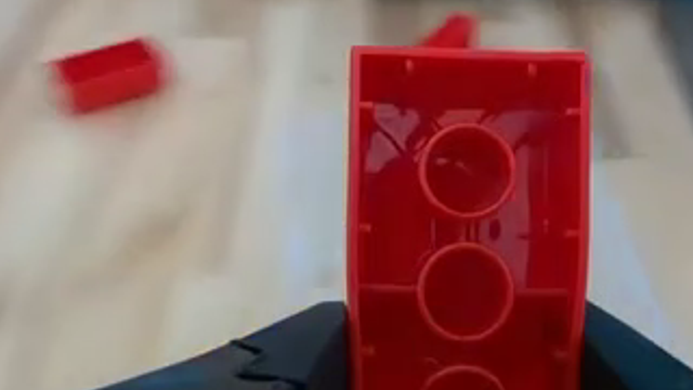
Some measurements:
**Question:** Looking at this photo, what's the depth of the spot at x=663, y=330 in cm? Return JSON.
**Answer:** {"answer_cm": 34.3}

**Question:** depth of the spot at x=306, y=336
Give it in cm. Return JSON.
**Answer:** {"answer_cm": 8.7}

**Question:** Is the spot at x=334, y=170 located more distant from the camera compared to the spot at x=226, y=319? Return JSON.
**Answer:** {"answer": true}

